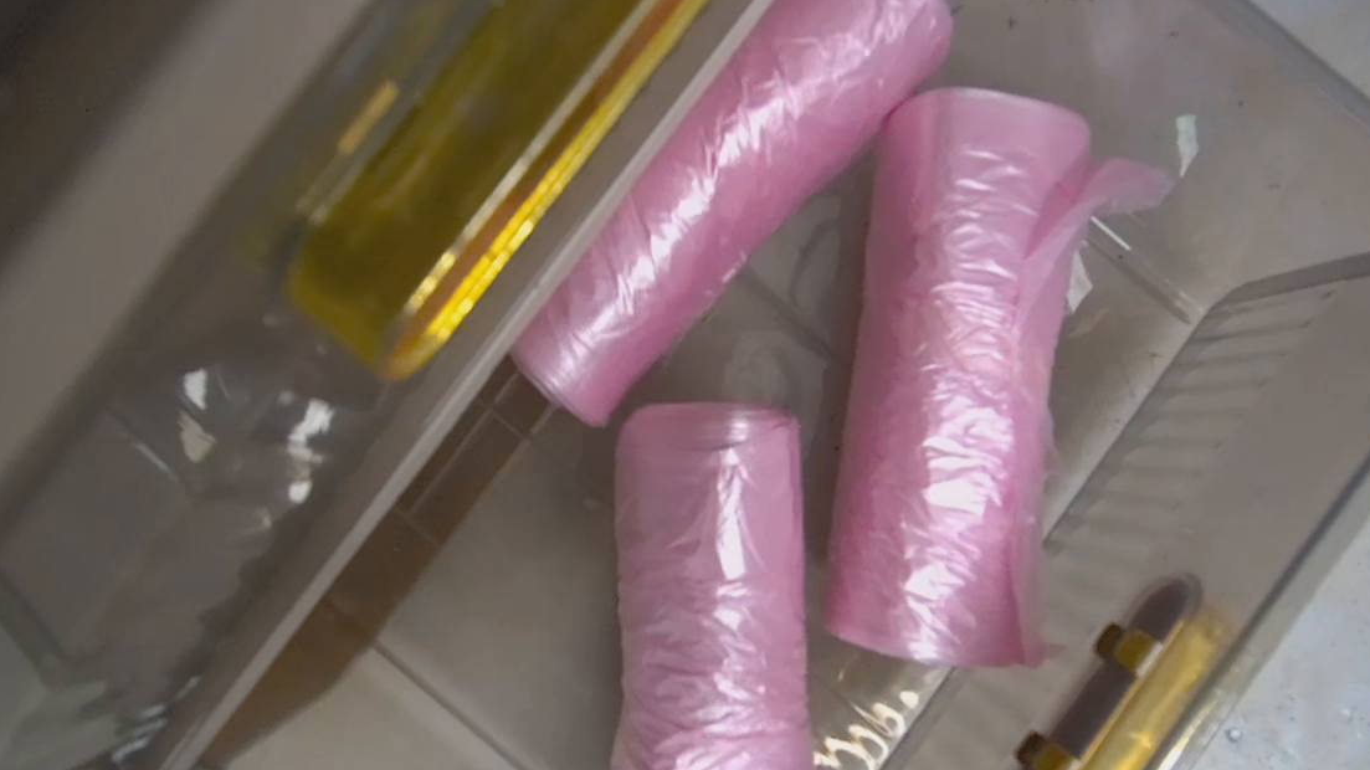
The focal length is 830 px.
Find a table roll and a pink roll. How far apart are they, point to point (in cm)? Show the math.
Table roll: at (709, 481), depth ~ 14.3 cm
Pink roll: at (841, 51), depth ~ 14.8 cm
Gap in the image plane ~ 7.5 cm
Depth gap = 14.8 - 14.3 = 0.5 cm
Straight-line distance = sqrt(gap in the image plane**2 + depth gap**2) = sqrt(7.5**2 + 0.5**2) = 7.5 cm
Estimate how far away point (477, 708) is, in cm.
18.9
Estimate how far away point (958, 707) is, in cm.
17.9
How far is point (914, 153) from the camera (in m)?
0.15
